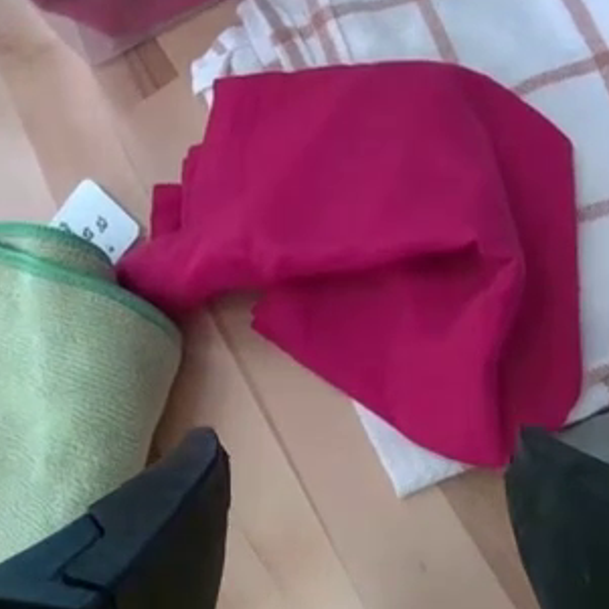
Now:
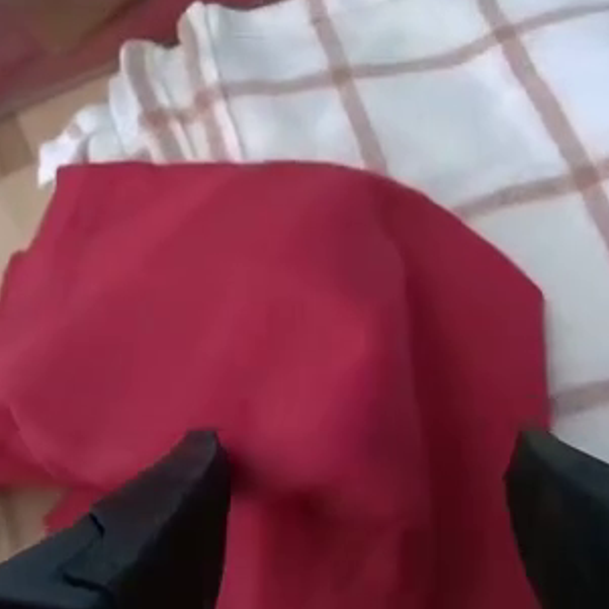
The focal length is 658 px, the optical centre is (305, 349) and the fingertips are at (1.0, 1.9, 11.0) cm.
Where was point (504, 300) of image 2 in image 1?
[548, 148]
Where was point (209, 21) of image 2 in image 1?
out of view
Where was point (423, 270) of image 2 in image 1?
[497, 130]
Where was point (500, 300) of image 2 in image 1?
[545, 148]
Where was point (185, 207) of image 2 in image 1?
[317, 102]
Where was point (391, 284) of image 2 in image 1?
[482, 141]
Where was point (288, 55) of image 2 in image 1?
out of view
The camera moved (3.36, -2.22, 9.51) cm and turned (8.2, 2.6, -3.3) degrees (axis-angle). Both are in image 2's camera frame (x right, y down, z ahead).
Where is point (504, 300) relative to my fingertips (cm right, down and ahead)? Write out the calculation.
Same point in image 1: (548, 148)
Lens distortion: small
With the camera's turn undone = (548, 148) rotated by (-8.2, -2.6, 3.3) degrees = (516, 262)
Disparity in y = 262 - 300 = -38 px
Pixels from centre = 262 - 349 = -87 px
Depth = (focal length * move down - pixels from centre * move ahead) / disparity = (658 * (-2.22) - (-87) * 9.51) / (-38) = (-1460.76 - (-827.37)) / (-38) = -633.39 / (-38) = 16.7 cm
Right of the camera = (x - centre x) * depth / focal length = (504 - 305) * 16.7 / 658 = 5.1 cm
Down from the camera = (y - centre y) * depth / focal length = (300 - 349) * 16.7 / 658 = -1.2 cm
From the fingertips = (right, down, depth) - fingertips = (5.1, -1.2, 16.7) - (1.0, 1.9, 11.0) = (4.1, -3.1, 5.7) cm
Between the fingers? no
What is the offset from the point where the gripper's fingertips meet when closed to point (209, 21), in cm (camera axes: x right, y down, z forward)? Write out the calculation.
Same point in image 1: out of view, so can't triangulate
Depth: about 23.4 cm
Right of the camera = (x - centre x) * depth / focal length = (209 - 305) * 23.4 / 658 = -3.4 cm
Down from the camera = (y - centre y) * depth / focal length = (21 - 349) * 23.4 / 658 = -11.7 cm
From the fingertips = (right, down, depth) - fingertips = (-3.4, -11.7, 23.4) - (1.0, 1.9, 11.0) = (-4.4, -13.6, 12.4) cm
Between the fingers? no
